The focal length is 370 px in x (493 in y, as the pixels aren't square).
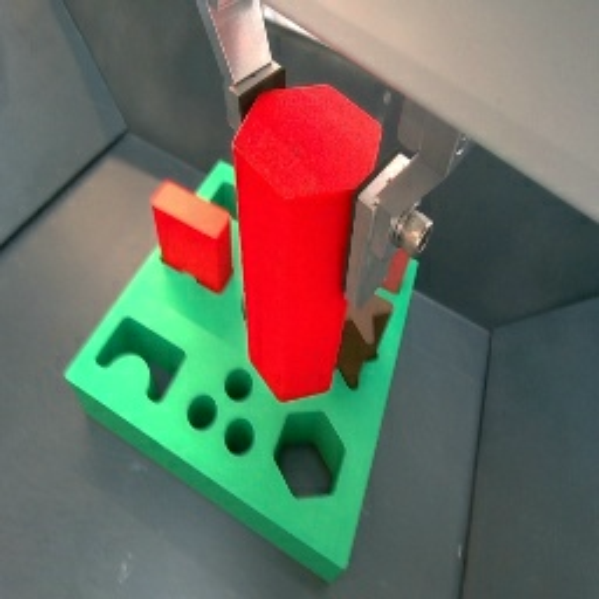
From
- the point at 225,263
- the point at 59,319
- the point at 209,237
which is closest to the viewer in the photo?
the point at 209,237

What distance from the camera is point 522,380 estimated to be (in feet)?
1.104

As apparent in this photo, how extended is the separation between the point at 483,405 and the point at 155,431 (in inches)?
11.90

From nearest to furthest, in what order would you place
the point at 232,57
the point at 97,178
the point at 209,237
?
the point at 232,57 → the point at 209,237 → the point at 97,178

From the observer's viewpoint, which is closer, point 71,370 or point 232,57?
point 232,57

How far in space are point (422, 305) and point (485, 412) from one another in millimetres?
106

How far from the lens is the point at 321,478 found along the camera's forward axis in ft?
1.007

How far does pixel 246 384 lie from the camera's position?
11.95 inches

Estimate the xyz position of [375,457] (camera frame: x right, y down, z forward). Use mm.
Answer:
(73, 105, 322)

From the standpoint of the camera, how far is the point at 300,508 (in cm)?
24.9

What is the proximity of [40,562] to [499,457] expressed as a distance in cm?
36.5

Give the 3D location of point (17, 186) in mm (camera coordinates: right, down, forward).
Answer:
(-300, -93, 394)

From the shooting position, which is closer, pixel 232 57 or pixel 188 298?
pixel 232 57

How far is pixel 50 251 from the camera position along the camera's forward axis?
387mm

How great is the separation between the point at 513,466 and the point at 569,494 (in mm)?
41

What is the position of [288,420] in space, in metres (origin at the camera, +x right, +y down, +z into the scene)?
(-0.003, 0.071, 0.286)

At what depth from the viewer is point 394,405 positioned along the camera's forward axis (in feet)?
1.140

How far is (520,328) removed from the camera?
371 millimetres

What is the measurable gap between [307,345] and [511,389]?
0.263 metres

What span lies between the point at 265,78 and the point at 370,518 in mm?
263

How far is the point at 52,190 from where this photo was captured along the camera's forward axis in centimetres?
41.8

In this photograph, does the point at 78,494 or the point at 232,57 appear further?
the point at 78,494

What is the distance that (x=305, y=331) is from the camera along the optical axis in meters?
0.164
